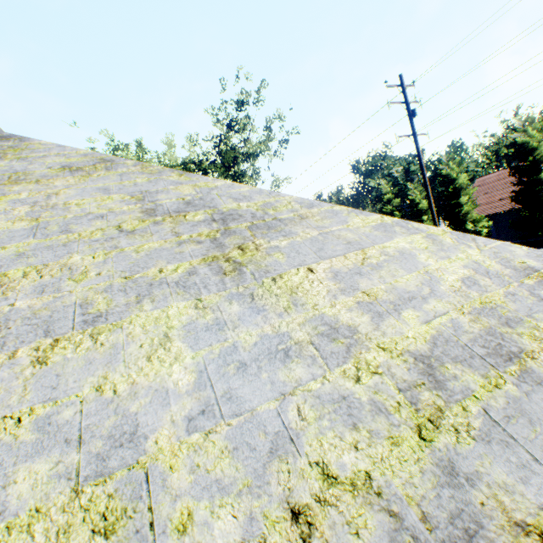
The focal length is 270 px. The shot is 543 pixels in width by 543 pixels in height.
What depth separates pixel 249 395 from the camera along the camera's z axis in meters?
1.12

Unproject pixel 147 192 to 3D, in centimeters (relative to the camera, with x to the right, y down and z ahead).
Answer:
(-124, -79, 270)

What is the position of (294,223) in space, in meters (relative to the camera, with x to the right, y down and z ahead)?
(0.20, -0.40, 2.29)

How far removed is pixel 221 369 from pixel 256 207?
1658mm

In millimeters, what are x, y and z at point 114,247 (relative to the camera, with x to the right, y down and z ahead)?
(-1114, -172, 1933)

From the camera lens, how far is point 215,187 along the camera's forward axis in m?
2.84

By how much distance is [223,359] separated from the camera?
4.10ft

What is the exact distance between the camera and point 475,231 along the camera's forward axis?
2725cm

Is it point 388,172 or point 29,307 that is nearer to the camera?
point 29,307

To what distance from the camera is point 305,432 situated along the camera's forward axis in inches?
40.1

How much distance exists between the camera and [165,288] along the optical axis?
5.28 feet

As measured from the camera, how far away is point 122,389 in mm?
1127

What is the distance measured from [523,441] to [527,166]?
3012 centimetres

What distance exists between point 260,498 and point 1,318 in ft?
5.04

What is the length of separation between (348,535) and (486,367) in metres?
0.96

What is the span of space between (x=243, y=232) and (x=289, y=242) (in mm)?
382

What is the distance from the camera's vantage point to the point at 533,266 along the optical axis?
1903 millimetres

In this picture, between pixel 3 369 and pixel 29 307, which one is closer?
pixel 3 369

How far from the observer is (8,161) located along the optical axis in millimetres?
3287

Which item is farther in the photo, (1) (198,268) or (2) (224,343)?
(1) (198,268)

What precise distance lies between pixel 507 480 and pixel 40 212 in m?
3.32

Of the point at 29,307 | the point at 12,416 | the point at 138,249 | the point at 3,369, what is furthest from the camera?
the point at 138,249

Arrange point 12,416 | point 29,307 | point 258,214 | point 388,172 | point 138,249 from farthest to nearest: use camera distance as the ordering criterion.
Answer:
point 388,172 > point 258,214 > point 138,249 > point 29,307 > point 12,416
